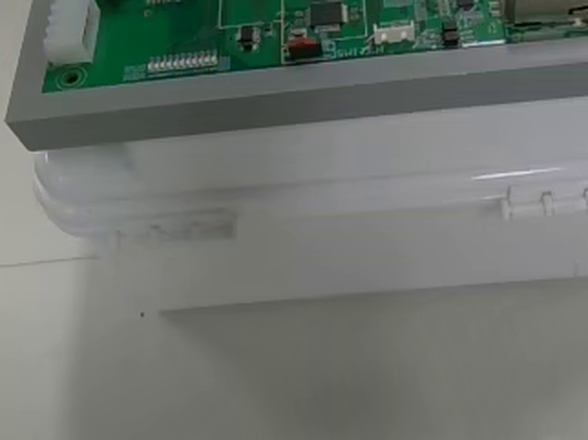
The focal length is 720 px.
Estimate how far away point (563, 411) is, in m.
0.324
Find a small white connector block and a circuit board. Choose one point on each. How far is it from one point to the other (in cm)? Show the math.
Small white connector block: pixel (72, 31), depth: about 22.0 cm
Circuit board: pixel (229, 19), depth: about 22.7 cm
Offset in the image plane: about 4.7 cm
Depth offset = 22.7 - 22.0 = 0.7 cm
Straight-line distance = sqrt(offset in the image plane^2 + depth offset^2) = sqrt(4.7^2 + 0.7^2) = 4.8 cm
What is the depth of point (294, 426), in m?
0.331
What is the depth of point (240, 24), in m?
0.226
